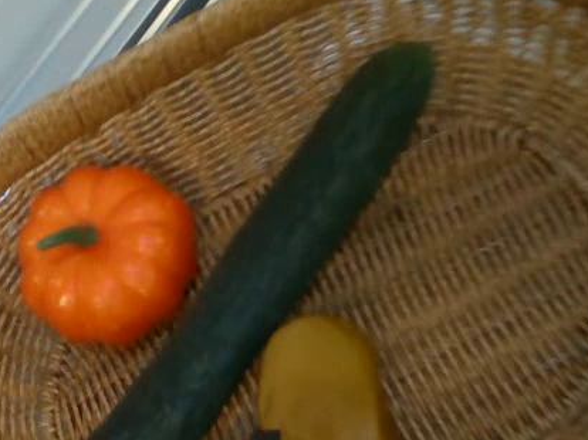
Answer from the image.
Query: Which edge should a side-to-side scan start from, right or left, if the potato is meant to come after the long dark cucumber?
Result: left
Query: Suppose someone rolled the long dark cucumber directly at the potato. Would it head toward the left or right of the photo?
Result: right
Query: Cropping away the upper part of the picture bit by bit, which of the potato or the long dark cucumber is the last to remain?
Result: the potato
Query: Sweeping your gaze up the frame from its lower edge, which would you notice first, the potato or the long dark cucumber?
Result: the potato
